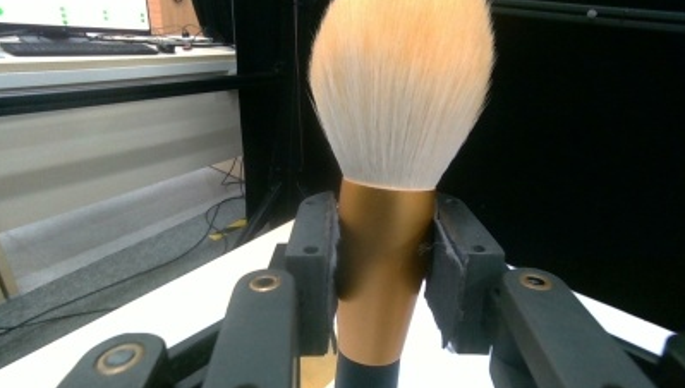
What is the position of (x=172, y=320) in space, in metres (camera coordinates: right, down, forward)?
(-0.183, 0.136, 0.398)

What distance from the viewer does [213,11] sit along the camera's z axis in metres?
1.922

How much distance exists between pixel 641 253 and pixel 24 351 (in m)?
1.706

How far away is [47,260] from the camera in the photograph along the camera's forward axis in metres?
1.341

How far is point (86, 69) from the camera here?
1.123 meters

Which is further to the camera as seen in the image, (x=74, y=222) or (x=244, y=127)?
(x=74, y=222)

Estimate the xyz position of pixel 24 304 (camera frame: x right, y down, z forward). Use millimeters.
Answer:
(-1032, 360, 1200)

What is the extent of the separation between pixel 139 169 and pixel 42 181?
1.043ft

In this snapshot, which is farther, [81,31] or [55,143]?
[81,31]

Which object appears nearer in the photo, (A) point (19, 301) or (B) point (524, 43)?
(B) point (524, 43)

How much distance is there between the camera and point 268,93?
4.428ft

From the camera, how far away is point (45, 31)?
53.51 inches

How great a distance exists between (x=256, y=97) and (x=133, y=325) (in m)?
1.057

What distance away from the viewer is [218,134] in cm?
171.3

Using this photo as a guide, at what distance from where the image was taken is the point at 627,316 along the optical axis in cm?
44.6

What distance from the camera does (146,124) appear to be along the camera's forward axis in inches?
55.05

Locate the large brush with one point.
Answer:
(400, 88)

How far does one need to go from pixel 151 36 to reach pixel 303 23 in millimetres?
873
